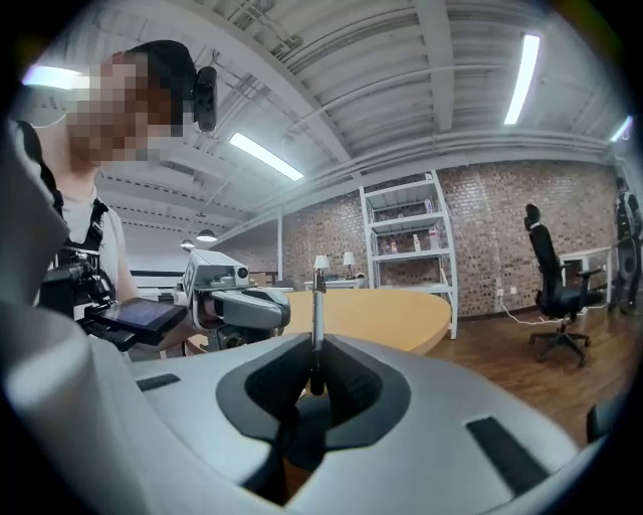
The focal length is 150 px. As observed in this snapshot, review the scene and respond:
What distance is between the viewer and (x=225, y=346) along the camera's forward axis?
16.8 centimetres

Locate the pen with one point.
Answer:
(317,323)

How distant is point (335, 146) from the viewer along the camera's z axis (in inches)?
70.71

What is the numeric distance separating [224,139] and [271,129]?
0.746 meters

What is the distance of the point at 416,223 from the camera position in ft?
5.717

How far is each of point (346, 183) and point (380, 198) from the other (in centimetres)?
98.3

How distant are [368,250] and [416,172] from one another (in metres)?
1.619

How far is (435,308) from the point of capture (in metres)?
0.385

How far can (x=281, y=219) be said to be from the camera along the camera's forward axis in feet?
11.474

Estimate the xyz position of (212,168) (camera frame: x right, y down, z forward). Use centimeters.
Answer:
(-177.9, -144.9, 199.3)

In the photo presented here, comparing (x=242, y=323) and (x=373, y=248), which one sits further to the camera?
(x=373, y=248)

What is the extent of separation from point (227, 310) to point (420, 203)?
101.41 inches

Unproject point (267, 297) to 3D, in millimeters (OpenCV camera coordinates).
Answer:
(-65, 52, 181)

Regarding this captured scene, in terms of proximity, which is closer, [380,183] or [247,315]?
[247,315]

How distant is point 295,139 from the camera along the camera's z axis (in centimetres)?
197.1

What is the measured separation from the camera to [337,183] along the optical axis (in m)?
2.773

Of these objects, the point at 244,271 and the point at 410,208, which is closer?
the point at 244,271

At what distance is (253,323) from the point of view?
142 mm
